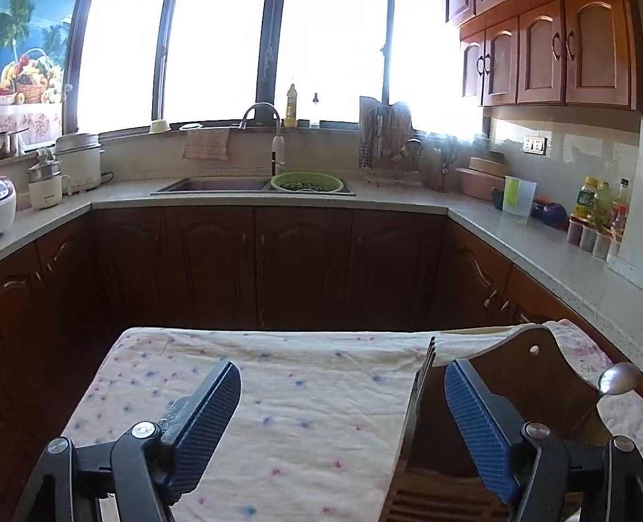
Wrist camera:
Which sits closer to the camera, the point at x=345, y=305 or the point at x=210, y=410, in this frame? The point at x=210, y=410.
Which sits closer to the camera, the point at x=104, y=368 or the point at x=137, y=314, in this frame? The point at x=104, y=368.
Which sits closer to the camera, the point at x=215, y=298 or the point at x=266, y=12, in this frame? The point at x=215, y=298.
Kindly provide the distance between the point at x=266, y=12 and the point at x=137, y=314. 1.73 m.
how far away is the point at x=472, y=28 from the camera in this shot 1.24 m.
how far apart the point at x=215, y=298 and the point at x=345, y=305 0.53 m.
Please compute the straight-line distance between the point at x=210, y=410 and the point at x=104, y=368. 0.39 m.
